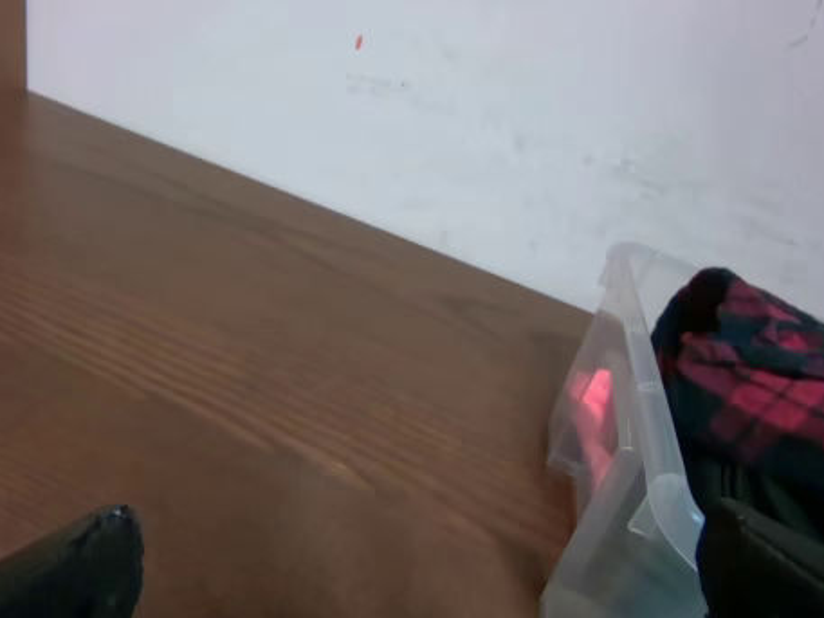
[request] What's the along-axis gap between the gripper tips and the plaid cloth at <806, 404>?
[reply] About 14.6 centimetres along the axis.
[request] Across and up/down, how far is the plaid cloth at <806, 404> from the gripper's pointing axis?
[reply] It's 17.7 centimetres right and 7.3 centimetres down.
